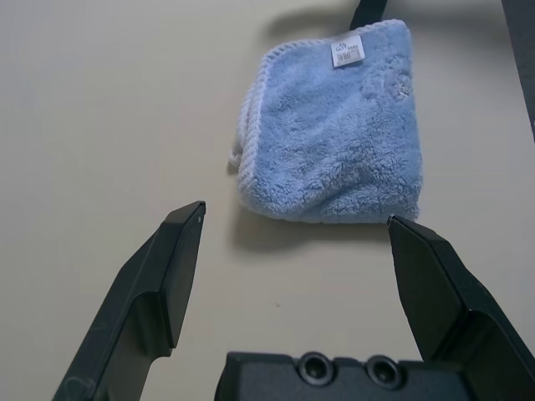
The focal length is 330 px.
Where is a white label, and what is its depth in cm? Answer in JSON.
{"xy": [348, 50], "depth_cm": 27.6}
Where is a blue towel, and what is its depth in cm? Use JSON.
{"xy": [326, 152], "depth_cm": 23.7}
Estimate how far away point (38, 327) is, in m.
0.23
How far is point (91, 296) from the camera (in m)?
0.24
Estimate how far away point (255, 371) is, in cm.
6.0
